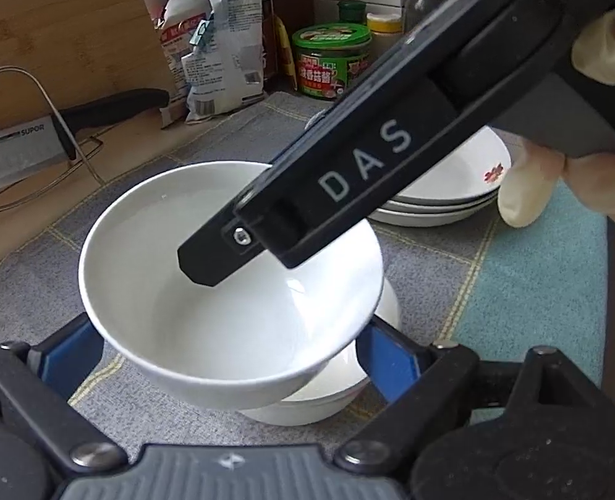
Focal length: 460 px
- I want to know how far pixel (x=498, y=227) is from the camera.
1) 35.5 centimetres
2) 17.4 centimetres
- 1) 35.5 centimetres
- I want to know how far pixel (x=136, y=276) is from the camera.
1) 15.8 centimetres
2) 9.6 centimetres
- 1) 15.8 centimetres
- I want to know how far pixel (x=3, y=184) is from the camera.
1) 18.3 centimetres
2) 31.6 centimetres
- 2) 31.6 centimetres
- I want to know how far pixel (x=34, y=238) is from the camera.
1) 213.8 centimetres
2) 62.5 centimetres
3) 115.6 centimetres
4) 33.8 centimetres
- 4) 33.8 centimetres
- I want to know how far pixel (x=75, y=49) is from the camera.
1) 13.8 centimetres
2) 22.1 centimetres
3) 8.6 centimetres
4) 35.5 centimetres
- 4) 35.5 centimetres
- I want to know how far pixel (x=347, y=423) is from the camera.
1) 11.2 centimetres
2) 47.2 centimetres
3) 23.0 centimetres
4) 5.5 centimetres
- 3) 23.0 centimetres
